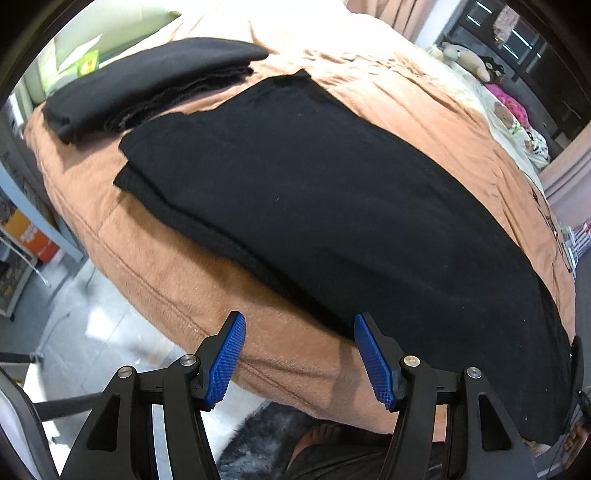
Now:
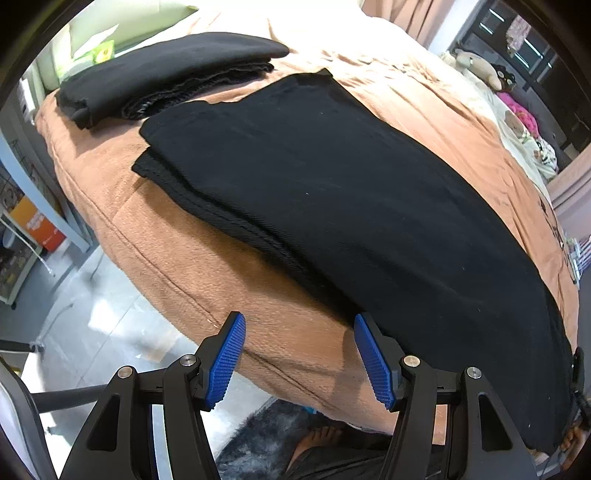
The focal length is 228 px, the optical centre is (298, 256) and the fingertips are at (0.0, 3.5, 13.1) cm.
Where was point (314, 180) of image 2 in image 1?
[288, 184]
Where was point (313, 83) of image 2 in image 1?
[291, 84]
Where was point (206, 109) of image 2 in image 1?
[182, 119]
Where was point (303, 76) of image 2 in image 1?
[280, 79]
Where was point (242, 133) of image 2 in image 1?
[218, 141]
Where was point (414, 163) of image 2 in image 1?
[396, 160]
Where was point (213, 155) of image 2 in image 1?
[188, 166]
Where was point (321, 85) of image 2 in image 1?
[298, 87]
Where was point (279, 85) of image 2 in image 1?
[256, 88]
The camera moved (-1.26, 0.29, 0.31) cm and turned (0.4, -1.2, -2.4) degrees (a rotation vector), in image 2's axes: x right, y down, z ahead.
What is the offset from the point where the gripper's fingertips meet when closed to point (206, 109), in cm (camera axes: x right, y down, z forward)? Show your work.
Match in image 1: (182, 119)
Lens distortion: too large to triangulate
Depth: about 14.0 cm
Right of the camera: about -7.2 cm
Down from the camera: about -11.5 cm
From the fingertips = (right, down, depth) - fingertips = (-7.2, -11.5, 14.0) - (0.0, 3.5, 13.1) = (-7.2, -15.0, 0.9) cm
If I closed now, would that point be between the fingertips? no
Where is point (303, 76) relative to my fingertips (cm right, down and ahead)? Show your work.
Match in image 1: (280, 79)
Lens distortion: too large to triangulate
Depth: about 20.0 cm
Right of the camera: about 0.5 cm
Down from the camera: about -20.5 cm
From the fingertips = (right, down, depth) - fingertips = (0.5, -20.5, 20.0) - (0.0, 3.5, 13.1) = (0.5, -24.0, 6.9) cm
If I closed now, would that point be between the fingertips? no
